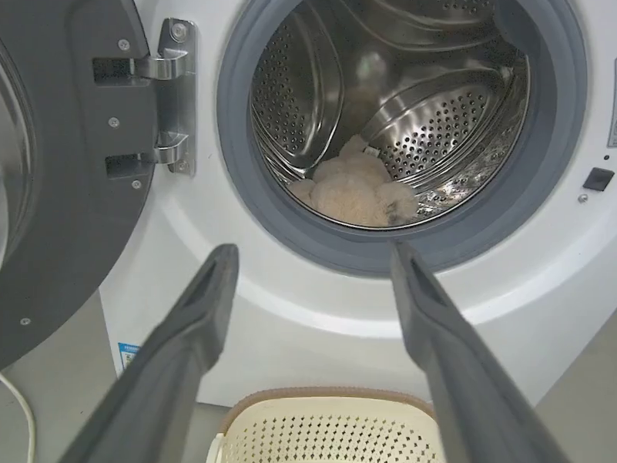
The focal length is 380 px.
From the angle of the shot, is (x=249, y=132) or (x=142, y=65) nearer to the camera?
(x=142, y=65)

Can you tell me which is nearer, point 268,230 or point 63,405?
point 268,230

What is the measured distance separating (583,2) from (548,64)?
5.0 cm

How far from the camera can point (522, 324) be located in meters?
0.436

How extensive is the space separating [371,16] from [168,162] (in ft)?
1.538

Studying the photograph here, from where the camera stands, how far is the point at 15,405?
0.568 metres

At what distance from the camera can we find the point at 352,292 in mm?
459

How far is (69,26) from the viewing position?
24.6cm

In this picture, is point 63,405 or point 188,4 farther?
point 63,405

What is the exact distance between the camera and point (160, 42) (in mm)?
324

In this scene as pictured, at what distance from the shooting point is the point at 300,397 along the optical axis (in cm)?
48.5

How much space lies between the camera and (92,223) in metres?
0.324

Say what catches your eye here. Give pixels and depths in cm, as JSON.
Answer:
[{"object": "basket", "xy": [330, 449], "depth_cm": 54.1}, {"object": "washing machine", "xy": [330, 333], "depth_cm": 47.0}]

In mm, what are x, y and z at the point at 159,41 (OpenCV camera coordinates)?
(-128, -163, 324)

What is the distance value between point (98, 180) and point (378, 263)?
291mm

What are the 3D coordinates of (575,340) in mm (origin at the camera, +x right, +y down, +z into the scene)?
(327, 134, 442)

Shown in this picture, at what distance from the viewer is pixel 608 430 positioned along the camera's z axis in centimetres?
66.6

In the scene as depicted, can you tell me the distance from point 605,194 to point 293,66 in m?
0.521
